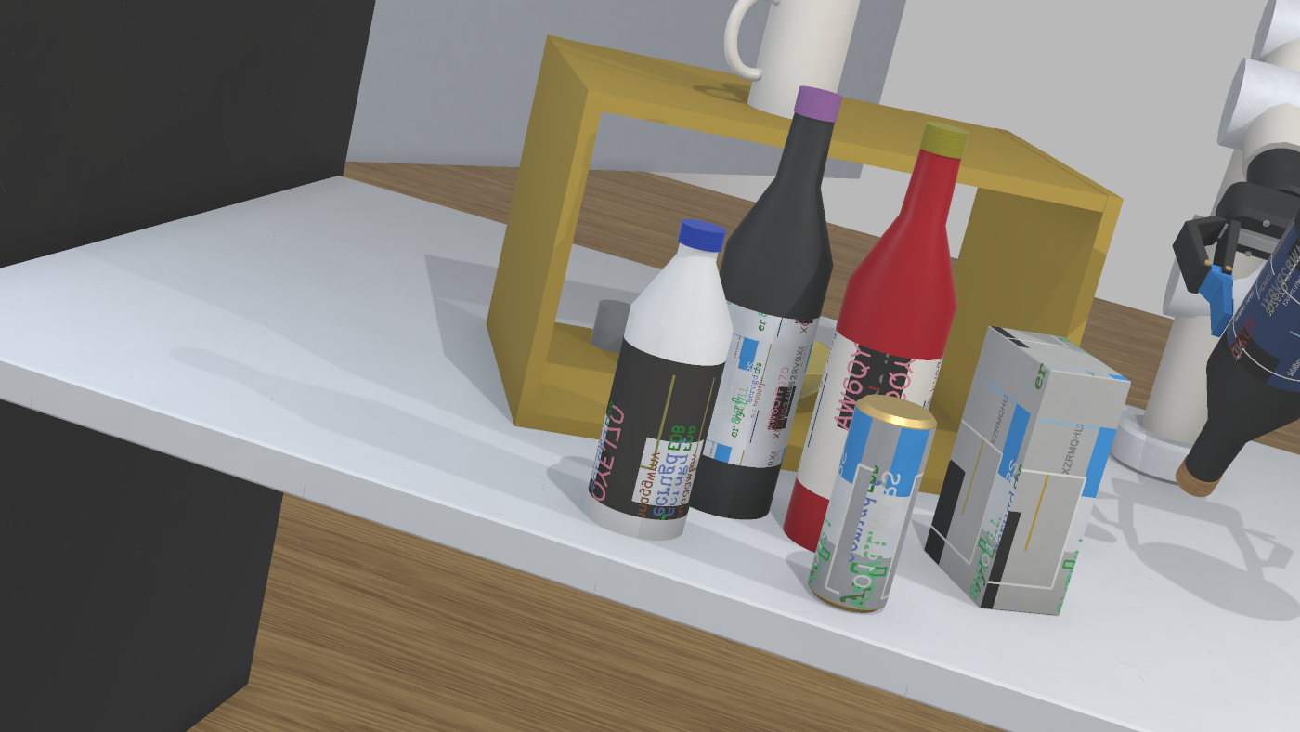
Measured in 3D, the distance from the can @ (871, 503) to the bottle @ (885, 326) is 0.13 metres.
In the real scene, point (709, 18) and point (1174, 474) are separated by 4.55 metres, point to point.
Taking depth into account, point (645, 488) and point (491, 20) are 4.32 metres apart.
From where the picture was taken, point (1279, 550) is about 1.59 metres away.
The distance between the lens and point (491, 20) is 5.45 metres.
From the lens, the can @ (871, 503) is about 1.23 metres away.
